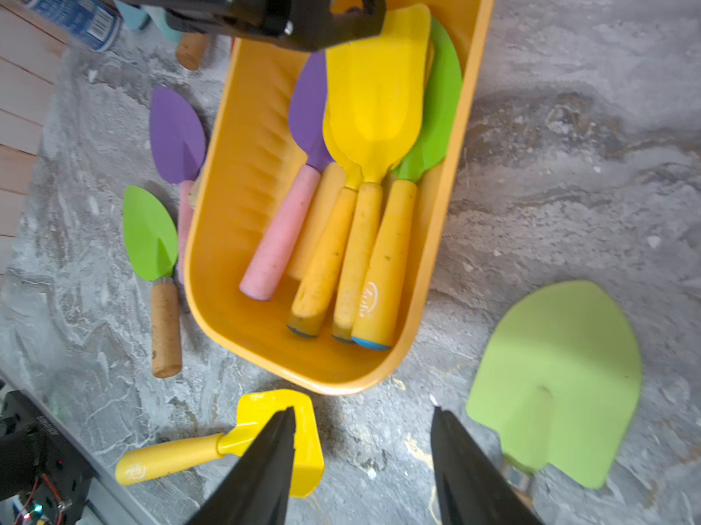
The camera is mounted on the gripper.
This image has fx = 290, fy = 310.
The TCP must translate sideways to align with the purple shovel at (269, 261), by 7.2cm to the left.
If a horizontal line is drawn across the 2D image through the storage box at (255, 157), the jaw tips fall below it.
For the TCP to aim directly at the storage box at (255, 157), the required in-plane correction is 8.5cm to the left and 5.3cm up.
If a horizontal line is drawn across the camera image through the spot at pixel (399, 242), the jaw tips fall below it.
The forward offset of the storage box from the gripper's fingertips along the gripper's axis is 16.7cm.
